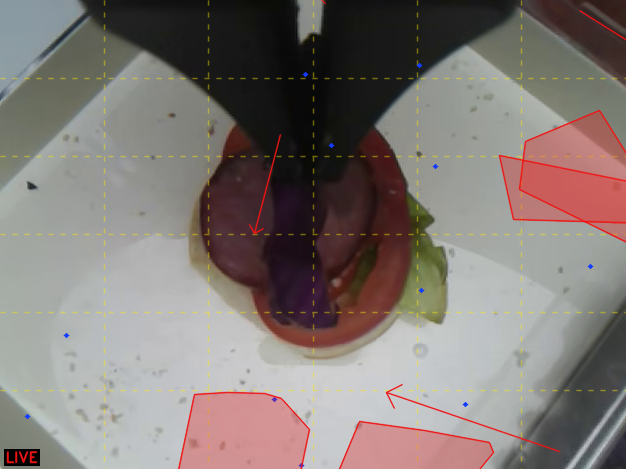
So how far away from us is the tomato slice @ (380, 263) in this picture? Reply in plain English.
Approximately 165 mm.

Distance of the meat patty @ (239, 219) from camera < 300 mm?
Yes

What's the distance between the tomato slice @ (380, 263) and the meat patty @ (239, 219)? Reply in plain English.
Roughly 50 mm in a straight line.

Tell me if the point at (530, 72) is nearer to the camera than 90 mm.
No

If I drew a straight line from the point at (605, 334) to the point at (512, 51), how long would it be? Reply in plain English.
The distance is about 121 mm.

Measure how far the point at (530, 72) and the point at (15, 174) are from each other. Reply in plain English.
Just about 218 mm.

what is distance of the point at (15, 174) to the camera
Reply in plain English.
Roughly 198 mm.

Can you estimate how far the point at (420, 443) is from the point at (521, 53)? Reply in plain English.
Around 163 mm, point to point.

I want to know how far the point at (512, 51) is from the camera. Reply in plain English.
Somewhere near 203 mm.

